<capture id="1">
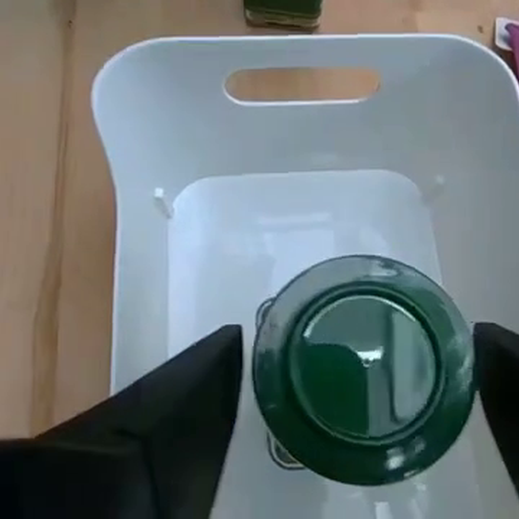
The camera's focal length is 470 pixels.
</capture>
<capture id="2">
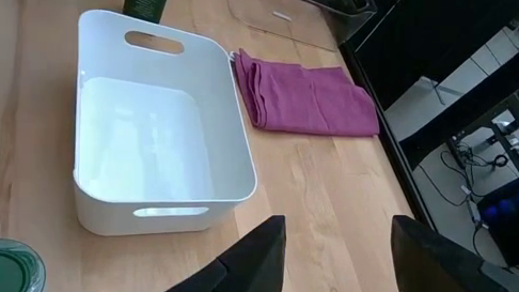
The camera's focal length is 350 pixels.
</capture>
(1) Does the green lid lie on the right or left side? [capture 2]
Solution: left
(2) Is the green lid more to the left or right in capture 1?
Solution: right
